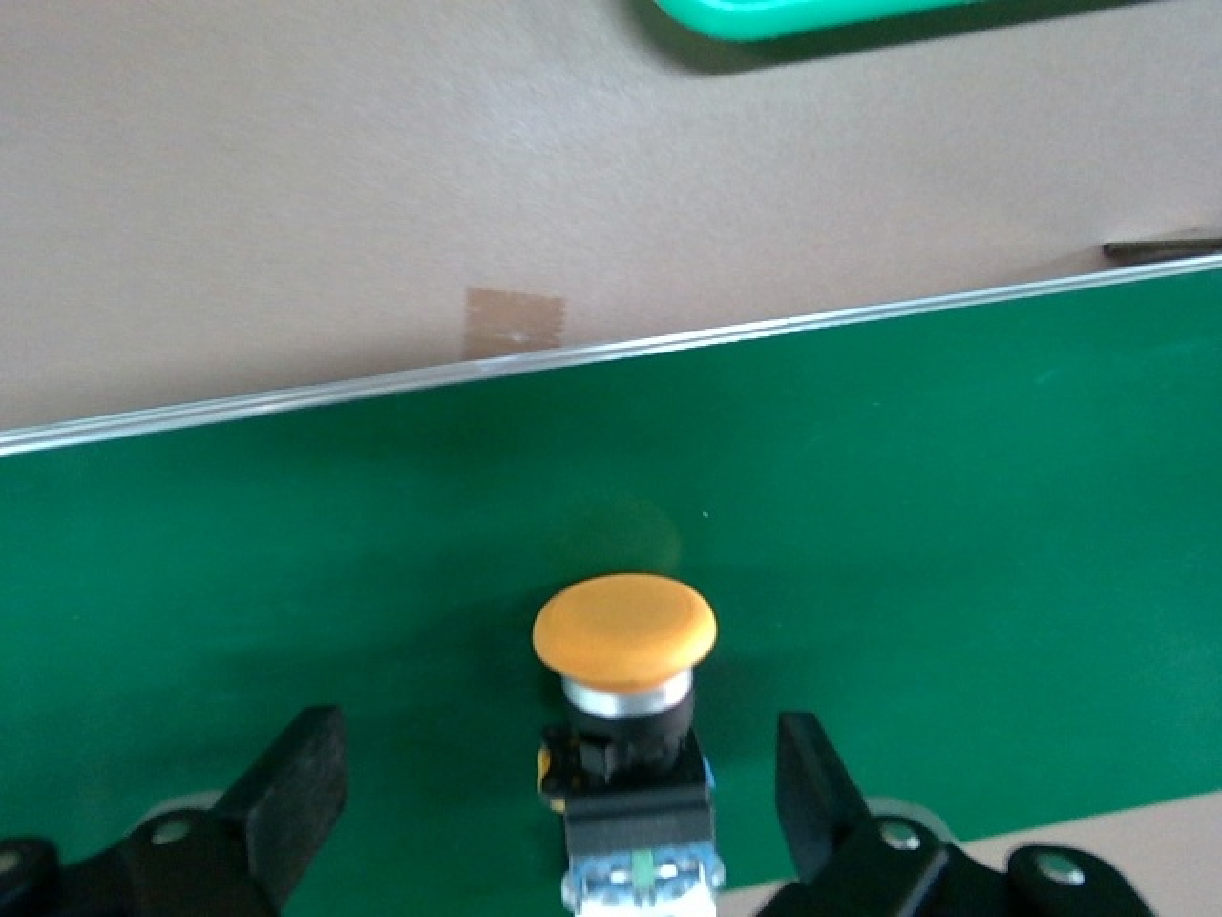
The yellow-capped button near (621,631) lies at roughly 16 cm from the camera.
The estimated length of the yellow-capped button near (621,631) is 4 cm.
